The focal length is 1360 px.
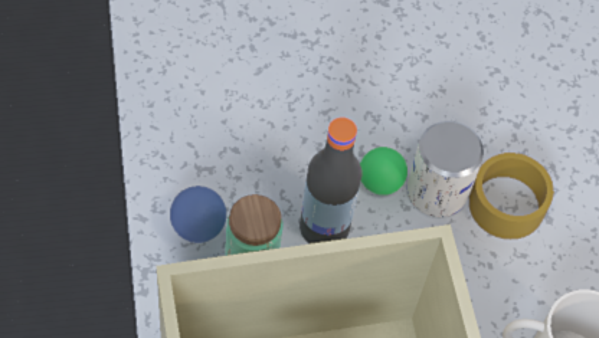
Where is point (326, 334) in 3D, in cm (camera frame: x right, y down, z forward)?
(3.0, 18.8, 155.7)

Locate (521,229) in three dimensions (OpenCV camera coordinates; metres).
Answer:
(0.259, 0.070, 1.611)

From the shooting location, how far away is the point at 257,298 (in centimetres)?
143.7

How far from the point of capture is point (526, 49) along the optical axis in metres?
1.765

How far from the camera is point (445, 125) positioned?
1.574 m

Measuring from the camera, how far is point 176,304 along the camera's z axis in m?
1.411

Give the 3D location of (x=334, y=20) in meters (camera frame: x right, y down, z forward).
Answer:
(0.046, -0.192, 1.767)

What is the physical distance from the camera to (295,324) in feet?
4.997

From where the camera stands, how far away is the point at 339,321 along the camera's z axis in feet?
5.051

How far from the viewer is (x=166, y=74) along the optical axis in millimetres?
1712

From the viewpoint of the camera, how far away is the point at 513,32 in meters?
1.776

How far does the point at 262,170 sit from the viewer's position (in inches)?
65.19
